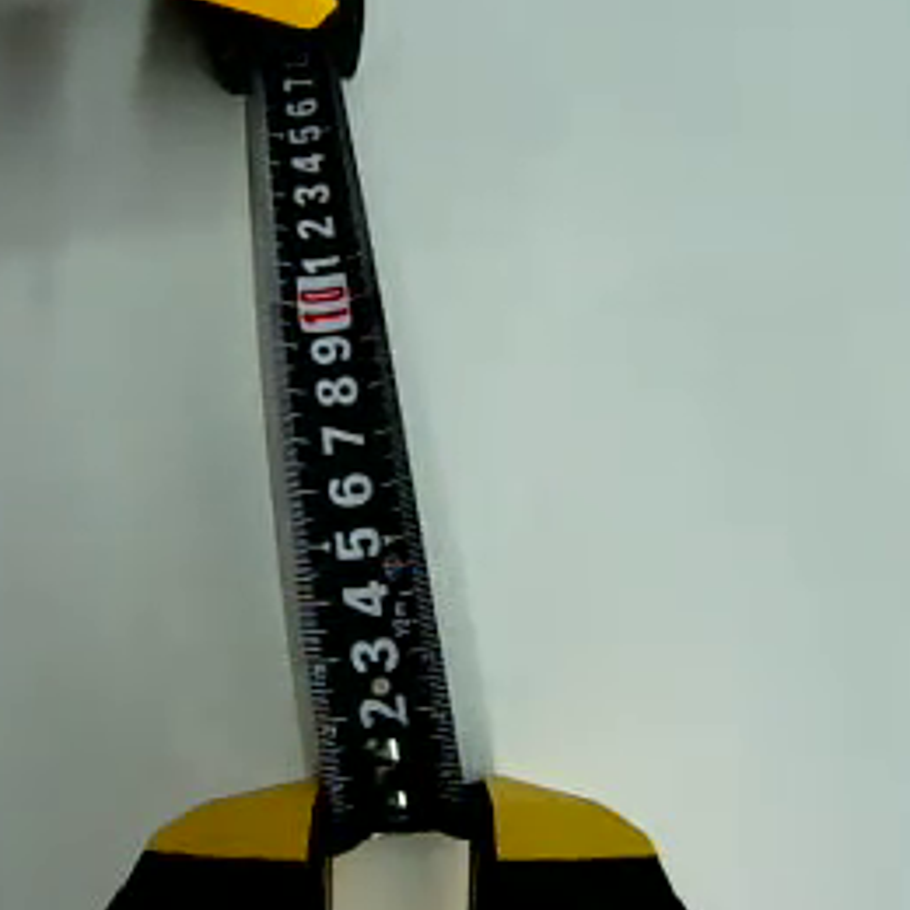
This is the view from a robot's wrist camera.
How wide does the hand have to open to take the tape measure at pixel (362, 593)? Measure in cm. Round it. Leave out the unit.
2
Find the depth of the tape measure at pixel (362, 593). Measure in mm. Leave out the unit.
120
